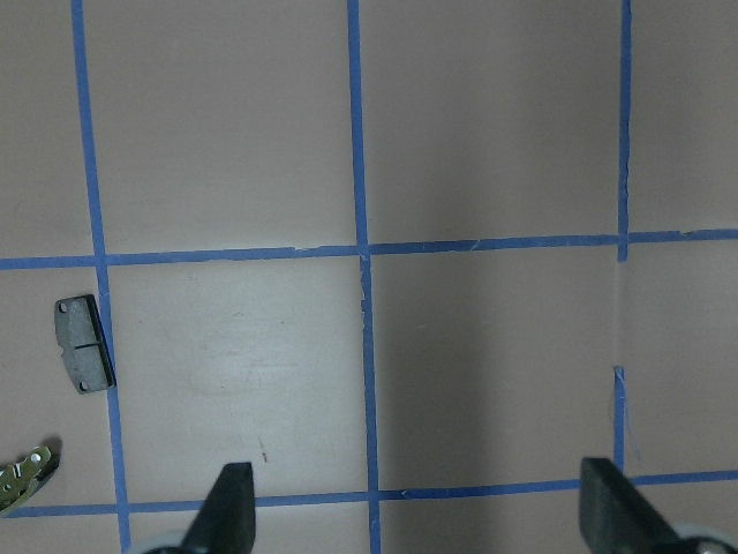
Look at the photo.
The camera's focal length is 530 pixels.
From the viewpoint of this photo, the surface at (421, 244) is 49.1cm away.
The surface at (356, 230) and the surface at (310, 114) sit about 11.0cm from each other.
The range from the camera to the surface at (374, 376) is 50.4cm.
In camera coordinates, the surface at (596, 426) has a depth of 51.7cm.
